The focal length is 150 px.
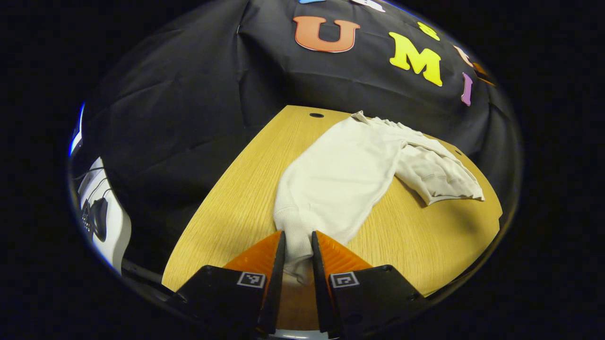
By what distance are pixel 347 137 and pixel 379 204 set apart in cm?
19.9

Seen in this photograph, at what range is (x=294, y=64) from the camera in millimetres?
494

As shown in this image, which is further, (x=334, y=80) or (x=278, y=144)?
(x=334, y=80)

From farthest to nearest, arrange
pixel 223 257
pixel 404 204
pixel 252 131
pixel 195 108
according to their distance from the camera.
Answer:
1. pixel 252 131
2. pixel 195 108
3. pixel 404 204
4. pixel 223 257

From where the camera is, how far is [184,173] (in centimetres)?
49.8

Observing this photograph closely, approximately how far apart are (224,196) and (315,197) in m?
0.12

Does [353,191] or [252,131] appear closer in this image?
[353,191]

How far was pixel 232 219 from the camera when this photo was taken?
0.488 feet

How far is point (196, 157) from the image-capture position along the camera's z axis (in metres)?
0.52

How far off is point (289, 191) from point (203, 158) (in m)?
0.57

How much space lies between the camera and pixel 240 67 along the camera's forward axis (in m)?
0.47

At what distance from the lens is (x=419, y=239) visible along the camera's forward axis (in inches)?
5.28

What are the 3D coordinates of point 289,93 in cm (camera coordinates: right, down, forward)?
(-5.8, -41.4, 60.1)

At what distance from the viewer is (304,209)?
0.541 feet

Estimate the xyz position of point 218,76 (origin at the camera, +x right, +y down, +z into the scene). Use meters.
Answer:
(-0.337, -0.447, 0.421)

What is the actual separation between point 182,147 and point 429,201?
0.74 metres

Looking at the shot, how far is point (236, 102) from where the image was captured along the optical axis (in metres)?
0.56

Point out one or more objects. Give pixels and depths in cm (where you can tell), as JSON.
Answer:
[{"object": "wooden table", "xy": [236, 208], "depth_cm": 16.2}, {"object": "cream long-sleeved garment", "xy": [350, 174], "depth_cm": 22.2}, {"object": "mouse", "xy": [99, 212]}]
